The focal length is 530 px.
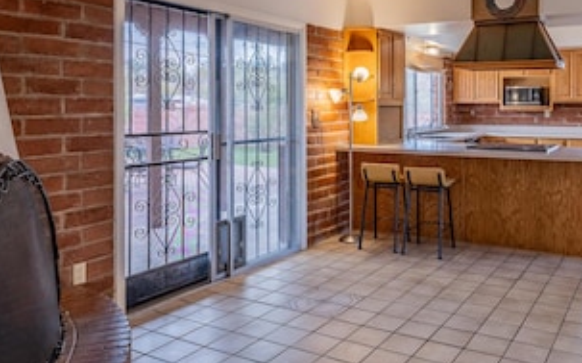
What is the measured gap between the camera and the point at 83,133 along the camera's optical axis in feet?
10.8

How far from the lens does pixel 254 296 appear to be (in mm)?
3894

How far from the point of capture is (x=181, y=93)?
388 centimetres

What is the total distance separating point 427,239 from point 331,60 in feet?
6.61

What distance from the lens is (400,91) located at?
223 inches

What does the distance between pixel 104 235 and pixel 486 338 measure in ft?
7.66

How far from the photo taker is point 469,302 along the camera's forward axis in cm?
350

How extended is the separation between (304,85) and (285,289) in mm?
1873

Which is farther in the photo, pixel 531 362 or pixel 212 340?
pixel 212 340

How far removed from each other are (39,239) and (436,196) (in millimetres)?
3798

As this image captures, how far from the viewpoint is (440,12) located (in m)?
4.87

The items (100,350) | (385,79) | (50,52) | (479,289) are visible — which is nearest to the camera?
(100,350)

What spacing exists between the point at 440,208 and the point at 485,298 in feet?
3.99

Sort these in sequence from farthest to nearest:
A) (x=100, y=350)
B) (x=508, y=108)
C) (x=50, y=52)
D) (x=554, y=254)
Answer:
(x=508, y=108) > (x=554, y=254) > (x=50, y=52) > (x=100, y=350)

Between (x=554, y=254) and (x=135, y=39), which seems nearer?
(x=135, y=39)

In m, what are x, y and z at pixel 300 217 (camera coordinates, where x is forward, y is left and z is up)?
(5.00, -0.13, -0.33)

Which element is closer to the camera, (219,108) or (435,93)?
(219,108)

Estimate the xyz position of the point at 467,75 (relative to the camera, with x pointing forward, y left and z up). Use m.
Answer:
(8.32, -2.93, 1.74)

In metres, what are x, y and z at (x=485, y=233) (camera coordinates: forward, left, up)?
(4.89, -1.86, -0.50)

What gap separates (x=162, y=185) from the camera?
3842mm

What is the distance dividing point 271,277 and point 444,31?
3.15m

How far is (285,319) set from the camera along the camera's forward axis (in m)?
3.43

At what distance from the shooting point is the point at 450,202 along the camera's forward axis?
5058mm
